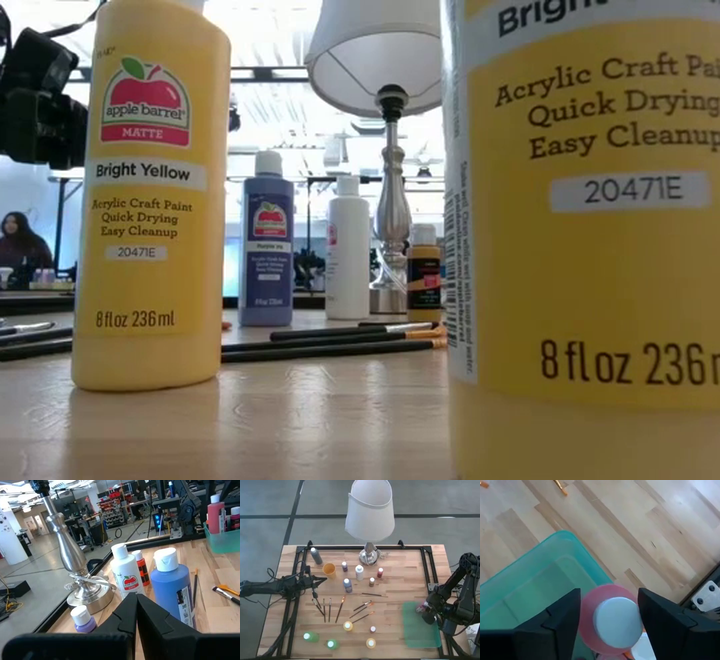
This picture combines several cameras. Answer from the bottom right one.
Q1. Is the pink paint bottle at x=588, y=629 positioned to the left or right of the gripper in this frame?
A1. left

